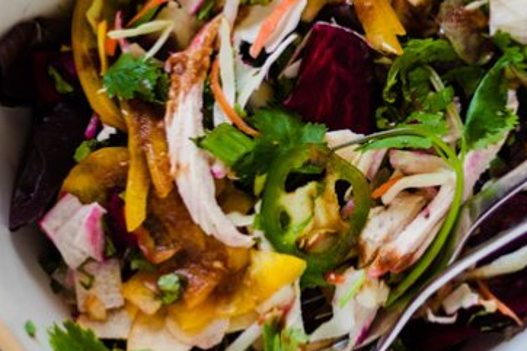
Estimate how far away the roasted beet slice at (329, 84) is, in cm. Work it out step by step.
Endpoints: (329, 22), (329, 130)
Real size ≈ 3.1 cm
Size in the image = 130 - 22 = 108 px
Focal length ≈ 1480 px
Distance = focal length * real size / size in the image = 1480 * 3.1 / 108 = 42.5 cm
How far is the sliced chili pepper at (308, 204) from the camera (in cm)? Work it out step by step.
Endpoints: (271, 165), (356, 245)
Real size ≈ 3.3 cm
Size in the image = sqrt((356 - 271)^2 + (245 - 165)^2) = 117 px
Distance = focal length * real size / size in the image = 1480 * 3.3 / 117 = 41.7 cm
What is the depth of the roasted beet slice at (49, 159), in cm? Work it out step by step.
Endpoints: (66, 101), (20, 229)
Real size ≈ 3.9 cm
Size in the image = sqrt((66 - 20)^2 + (229 - 101)^2) = 136 px
Distance = focal length * real size / size in the image = 1480 * 3.9 / 136 = 42.4 cm
